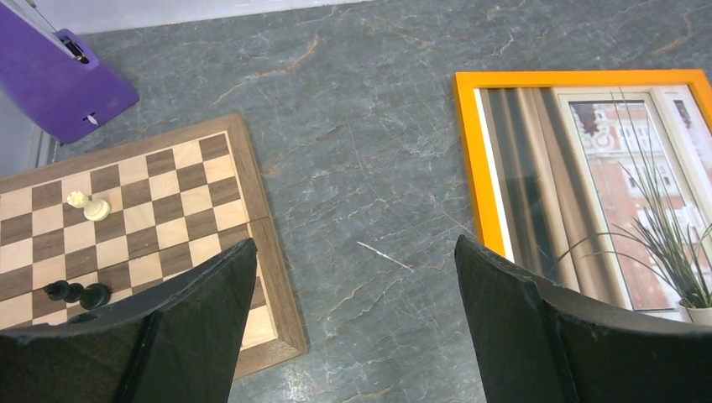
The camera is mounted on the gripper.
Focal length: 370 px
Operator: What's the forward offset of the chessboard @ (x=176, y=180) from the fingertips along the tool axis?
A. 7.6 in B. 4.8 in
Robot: A.
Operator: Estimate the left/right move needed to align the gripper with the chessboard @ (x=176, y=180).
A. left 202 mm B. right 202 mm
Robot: A.
